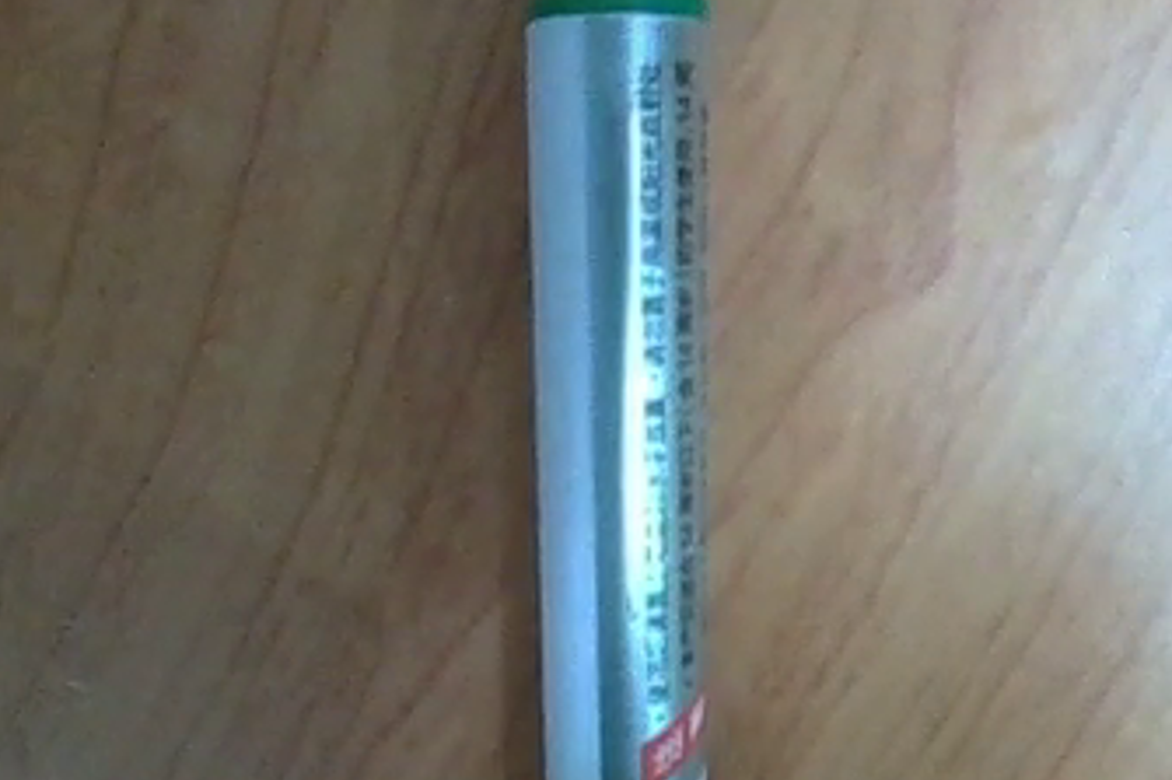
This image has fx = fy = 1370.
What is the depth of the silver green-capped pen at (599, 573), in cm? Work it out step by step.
Real span ≈ 1.0 cm
Opposite edges: (538, 574), (699, 573)
Span in the image = √((699 - 538)² + (574 - 573)²) = 161 px
Distance from the camera = focal length · real span / span in the image = 1370 · 1.0 / 161 = 8.5 cm
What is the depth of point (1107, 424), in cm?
8.8
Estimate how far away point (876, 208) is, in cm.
8.7
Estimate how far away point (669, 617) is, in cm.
8.4
